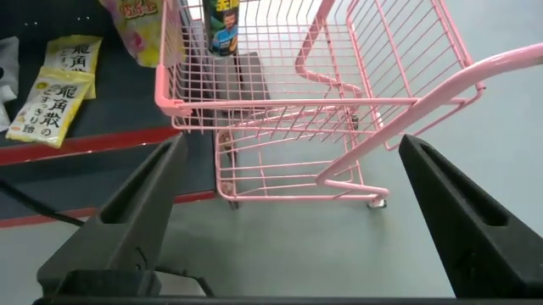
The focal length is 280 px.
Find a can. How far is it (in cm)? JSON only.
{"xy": [221, 41], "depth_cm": 56.0}
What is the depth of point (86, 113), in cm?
64.9
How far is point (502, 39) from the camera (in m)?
1.54
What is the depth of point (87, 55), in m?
0.68
